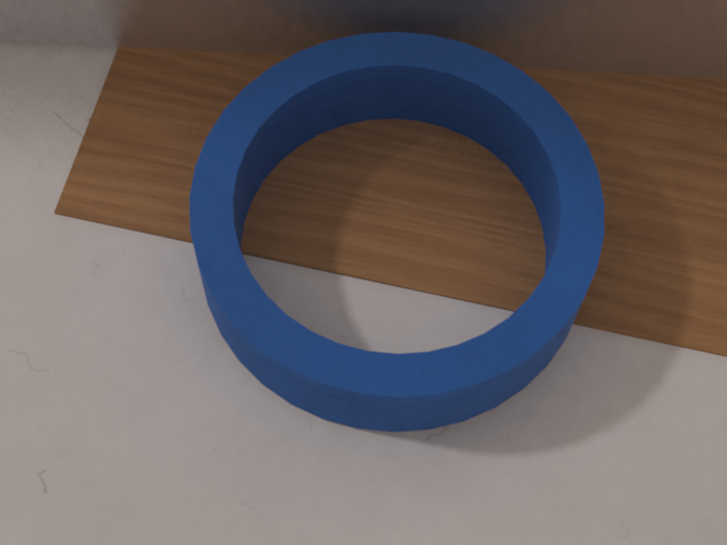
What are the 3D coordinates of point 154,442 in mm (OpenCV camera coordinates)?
(-48, 39, 279)

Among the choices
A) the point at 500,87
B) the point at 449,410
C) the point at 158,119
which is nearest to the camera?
the point at 449,410

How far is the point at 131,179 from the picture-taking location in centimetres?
30.9

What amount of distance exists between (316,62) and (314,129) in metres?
0.02

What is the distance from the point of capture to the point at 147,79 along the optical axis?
1.056 feet

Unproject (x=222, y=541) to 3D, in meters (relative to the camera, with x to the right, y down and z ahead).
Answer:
(-0.031, 0.060, 0.270)

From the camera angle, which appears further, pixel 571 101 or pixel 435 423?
pixel 571 101

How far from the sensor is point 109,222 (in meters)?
0.30

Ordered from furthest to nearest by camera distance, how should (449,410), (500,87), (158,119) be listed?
(158,119) > (500,87) > (449,410)

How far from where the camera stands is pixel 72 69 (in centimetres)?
32.4

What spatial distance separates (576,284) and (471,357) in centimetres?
3.0

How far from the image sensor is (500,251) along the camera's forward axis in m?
0.30

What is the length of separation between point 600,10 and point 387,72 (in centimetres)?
5.6

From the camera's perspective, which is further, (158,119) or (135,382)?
(158,119)

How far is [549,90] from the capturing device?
32.2 centimetres

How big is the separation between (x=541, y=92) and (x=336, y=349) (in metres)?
0.08

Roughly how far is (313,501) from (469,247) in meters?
0.07

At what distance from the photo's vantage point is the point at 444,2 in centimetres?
30.2

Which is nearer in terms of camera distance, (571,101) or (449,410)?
(449,410)

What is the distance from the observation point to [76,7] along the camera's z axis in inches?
12.29

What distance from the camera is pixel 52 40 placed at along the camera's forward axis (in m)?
0.33

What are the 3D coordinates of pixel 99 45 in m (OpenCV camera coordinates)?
(-0.071, -0.061, 0.326)

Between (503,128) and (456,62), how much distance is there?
2.0 cm
